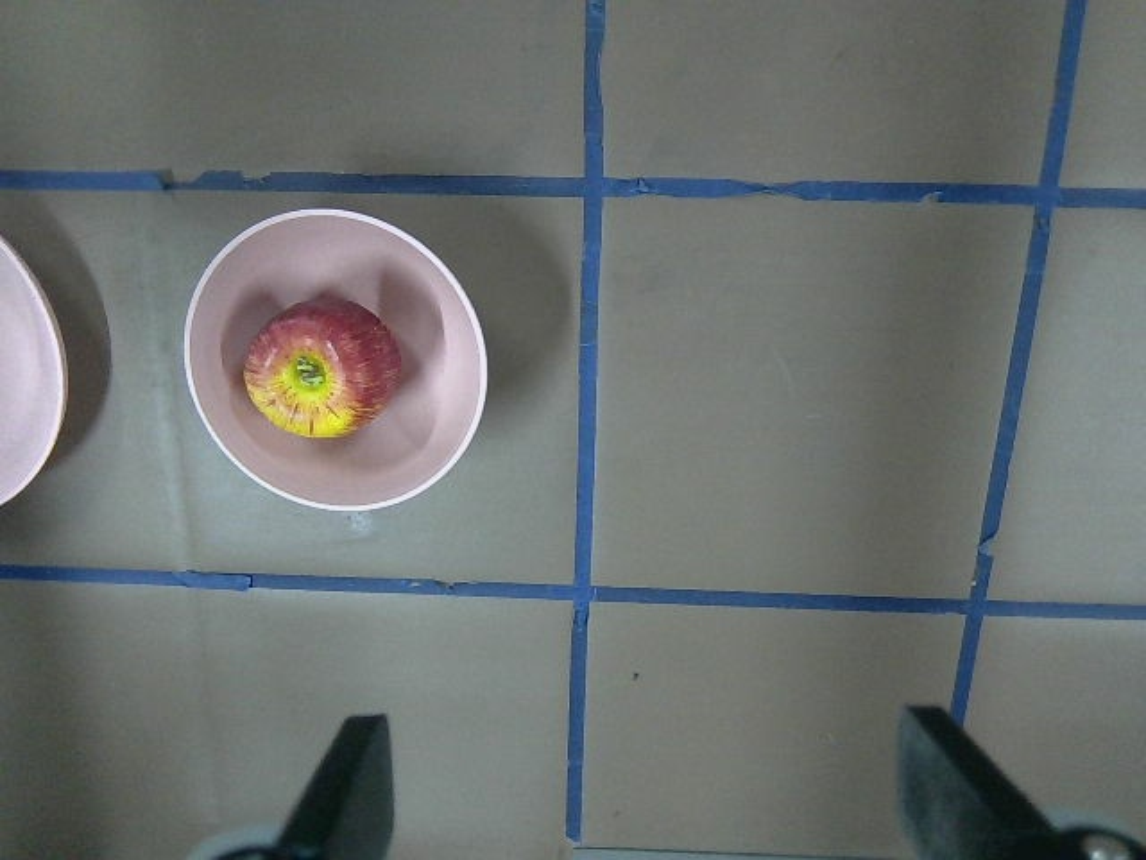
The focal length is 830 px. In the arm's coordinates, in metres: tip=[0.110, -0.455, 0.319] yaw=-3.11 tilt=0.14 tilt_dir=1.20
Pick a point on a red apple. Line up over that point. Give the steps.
Red apple: at (324, 362)
Going straight down, the gripper lands at: (629, 409)
Offset right in the image ≈ -0.148 m
Offset up in the image ≈ 0.038 m
Image right, in the arm's axes = (cos(yaw), sin(yaw)) = (cos(-3.11), sin(-3.11)) = (-1.000, -0.032)
Image up, in the arm's axes = (-sin(yaw), cos(yaw)) = (0.032, -1.000)
Move = offset right · image right + offset up · image up = -0.148 · (-1.000, -0.032) + 0.038 · (0.032, -1.000) = (0.149, -0.033) m
New position = tip + move = (0.110, -0.455) + (0.149, -0.033) = (0.259, -0.488) m
Length of the move = √(0.149² + (-0.033)²) = 0.153 m
Lined up before moving (within 0.02 m)? 0.153 ≥ 0.02, so no
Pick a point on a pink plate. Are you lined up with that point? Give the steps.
Pink plate: at (299, 255)
Going straight down, the gripper lands at: (629, 409)
Offset right in the image ≈ -0.170 m
Offset up in the image ≈ 0.089 m
Image right, in the arm's axes = (cos(yaw), sin(yaw)) = (cos(-3.11), sin(-3.11)) = (-1.000, -0.032)
Image up, in the arm's axes = (-sin(yaw), cos(yaw)) = (0.032, -1.000)
Move = offset right · image right + offset up · image up = -0.170 · (-1.000, -0.032) + 0.089 · (0.032, -1.000) = (0.173, -0.084) m
New position = tip + move = (0.110, -0.455) + (0.173, -0.084) = (0.283, -0.539) m
Length of the move = √(0.173² + (-0.084)²) = 0.192 m
Lined up (within 0.02 m)? 0.192 ≥ 0.02, so no
